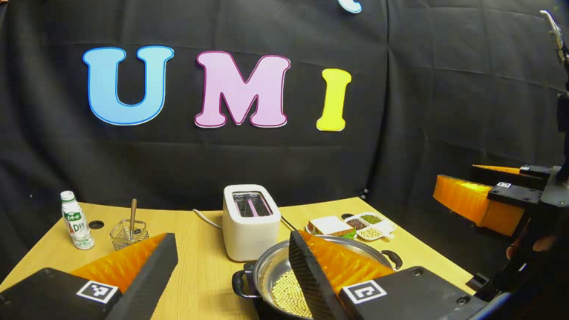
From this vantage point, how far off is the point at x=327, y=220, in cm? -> 72.3 cm
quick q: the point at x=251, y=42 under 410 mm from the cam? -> no
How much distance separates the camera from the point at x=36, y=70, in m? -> 0.445 m
